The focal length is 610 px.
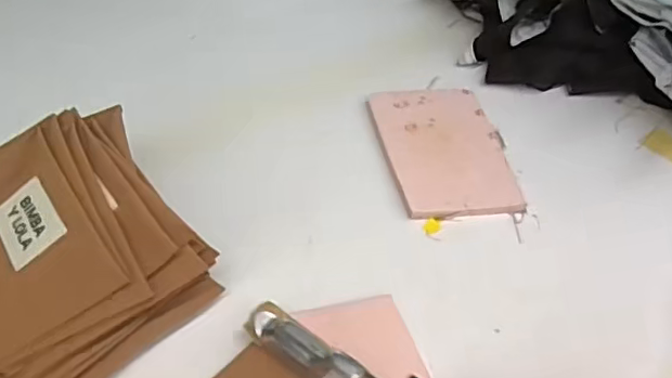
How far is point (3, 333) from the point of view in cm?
37.3

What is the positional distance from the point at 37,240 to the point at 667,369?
0.44 meters

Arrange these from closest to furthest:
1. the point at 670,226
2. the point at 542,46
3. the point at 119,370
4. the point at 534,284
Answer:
the point at 119,370
the point at 534,284
the point at 670,226
the point at 542,46

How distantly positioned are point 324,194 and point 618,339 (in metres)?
0.26

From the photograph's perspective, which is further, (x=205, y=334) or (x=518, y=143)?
(x=518, y=143)

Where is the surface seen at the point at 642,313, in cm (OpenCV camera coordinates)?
(23.2, 9.4, 46.4)

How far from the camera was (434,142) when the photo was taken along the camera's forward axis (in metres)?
0.58

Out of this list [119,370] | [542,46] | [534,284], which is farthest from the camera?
[542,46]

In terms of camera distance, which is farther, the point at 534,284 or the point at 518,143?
the point at 518,143

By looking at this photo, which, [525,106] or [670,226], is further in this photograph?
[525,106]

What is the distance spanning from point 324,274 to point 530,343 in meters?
0.16

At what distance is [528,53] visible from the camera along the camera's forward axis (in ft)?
2.20

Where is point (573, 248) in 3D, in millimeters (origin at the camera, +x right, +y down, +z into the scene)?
(198, 49, 508)

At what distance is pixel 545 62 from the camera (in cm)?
66.7

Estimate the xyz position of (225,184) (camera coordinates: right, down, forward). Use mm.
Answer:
(-97, -4, 533)

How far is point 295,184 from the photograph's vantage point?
1.777 feet

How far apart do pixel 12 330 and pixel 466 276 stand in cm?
31.8

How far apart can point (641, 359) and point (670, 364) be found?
19 mm

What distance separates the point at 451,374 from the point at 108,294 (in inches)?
9.13

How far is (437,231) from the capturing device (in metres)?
0.51

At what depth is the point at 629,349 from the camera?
437 mm

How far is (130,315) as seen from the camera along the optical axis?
15.06 inches

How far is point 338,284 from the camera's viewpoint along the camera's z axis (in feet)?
1.52
